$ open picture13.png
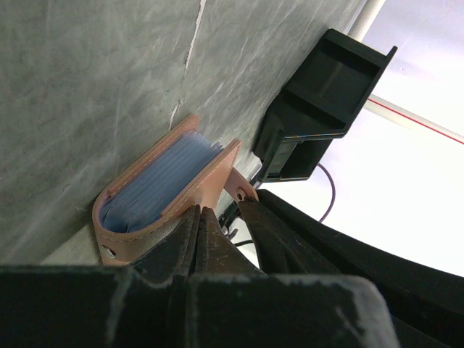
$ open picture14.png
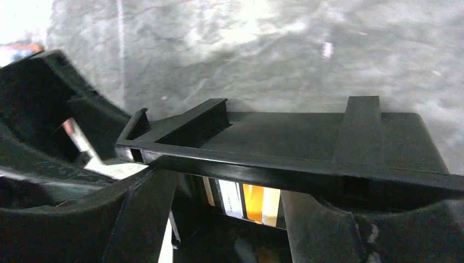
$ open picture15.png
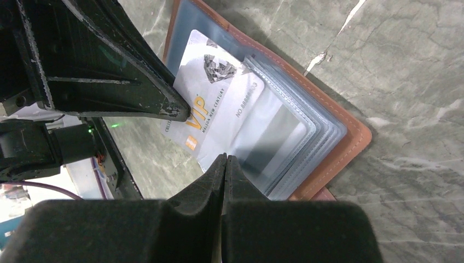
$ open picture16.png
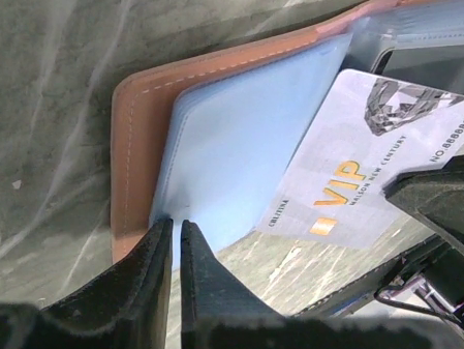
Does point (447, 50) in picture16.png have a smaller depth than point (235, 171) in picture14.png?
no
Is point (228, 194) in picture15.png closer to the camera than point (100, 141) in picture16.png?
yes
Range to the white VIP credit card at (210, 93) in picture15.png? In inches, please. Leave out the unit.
5.7
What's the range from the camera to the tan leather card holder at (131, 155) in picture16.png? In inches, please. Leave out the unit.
4.5
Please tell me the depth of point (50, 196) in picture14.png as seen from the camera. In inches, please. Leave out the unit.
5.4
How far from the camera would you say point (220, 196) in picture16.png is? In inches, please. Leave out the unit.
6.0
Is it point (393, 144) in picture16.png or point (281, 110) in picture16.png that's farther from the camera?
point (393, 144) in picture16.png
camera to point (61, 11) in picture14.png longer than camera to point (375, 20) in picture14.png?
yes
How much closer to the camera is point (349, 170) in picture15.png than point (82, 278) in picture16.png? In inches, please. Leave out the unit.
1.2
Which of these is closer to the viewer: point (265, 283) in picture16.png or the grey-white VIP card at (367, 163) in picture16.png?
grey-white VIP card at (367, 163) in picture16.png
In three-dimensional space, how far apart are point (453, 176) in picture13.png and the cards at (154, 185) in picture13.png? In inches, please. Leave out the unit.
30.4
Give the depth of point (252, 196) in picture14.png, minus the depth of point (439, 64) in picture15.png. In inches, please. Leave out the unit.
3.1
